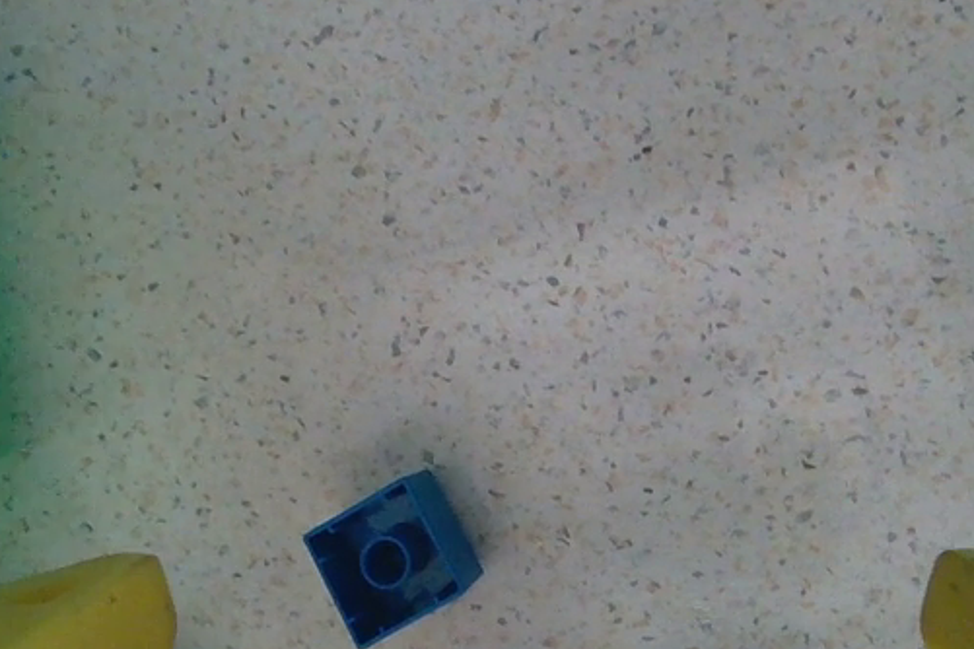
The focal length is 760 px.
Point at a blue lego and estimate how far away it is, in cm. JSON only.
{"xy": [395, 558], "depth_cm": 19.3}
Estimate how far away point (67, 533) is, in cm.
22.9
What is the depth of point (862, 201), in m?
0.19
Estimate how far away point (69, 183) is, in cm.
23.9
